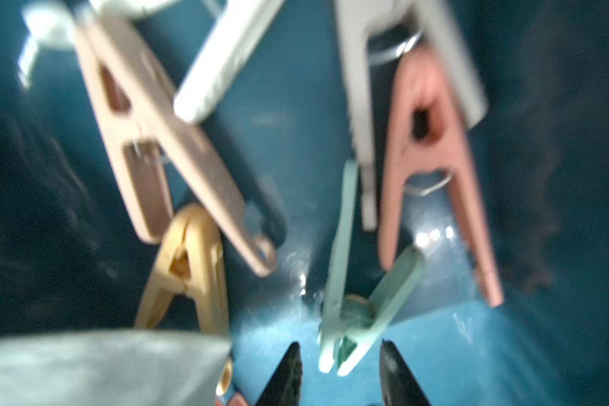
fingertips to the pink clothespin at x=422, y=88, forward component along the gripper's axis only?
Something like 0.4 inches.

Where does the pink clothespin at x=422, y=88 sit laterally compared with the fingertips?
Around 0.9 inches to the right.

wrist cam: the mint-green clothespin at x=364, y=319 above or below the jaws' center line, how far
Looks like 0.5 inches up.

